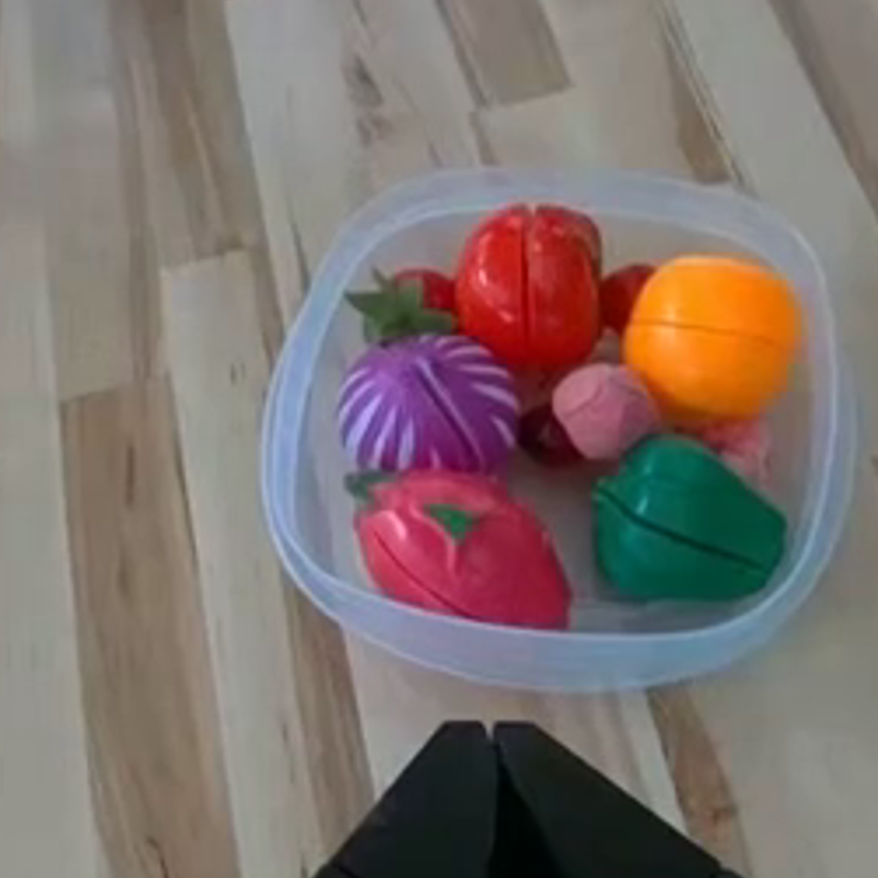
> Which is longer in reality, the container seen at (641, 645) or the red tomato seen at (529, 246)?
container
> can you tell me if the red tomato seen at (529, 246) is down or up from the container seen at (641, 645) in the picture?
up
